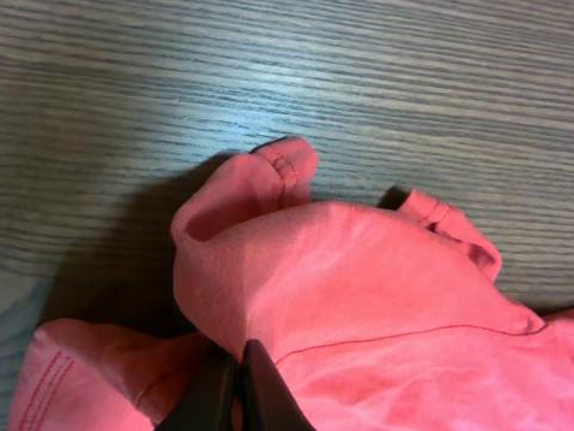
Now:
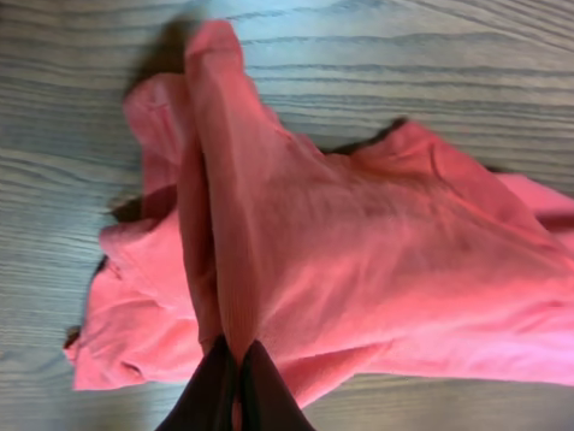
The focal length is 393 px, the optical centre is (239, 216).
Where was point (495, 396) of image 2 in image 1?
out of view
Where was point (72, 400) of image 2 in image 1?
out of view
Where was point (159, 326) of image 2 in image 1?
out of view
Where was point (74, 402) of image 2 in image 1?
out of view
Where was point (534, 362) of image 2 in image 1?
out of view
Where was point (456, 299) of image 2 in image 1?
out of view
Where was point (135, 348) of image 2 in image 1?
out of view
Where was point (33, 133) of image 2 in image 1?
out of view
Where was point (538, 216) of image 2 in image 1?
out of view
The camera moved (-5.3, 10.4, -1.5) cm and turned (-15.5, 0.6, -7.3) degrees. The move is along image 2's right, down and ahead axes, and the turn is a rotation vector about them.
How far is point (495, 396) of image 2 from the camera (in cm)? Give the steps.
Match in image 1: out of view, so can't triangulate
Estimated depth ≈ 42.5 cm
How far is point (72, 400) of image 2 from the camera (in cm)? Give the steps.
Match in image 1: out of view, so can't triangulate
Estimated depth ≈ 32.5 cm
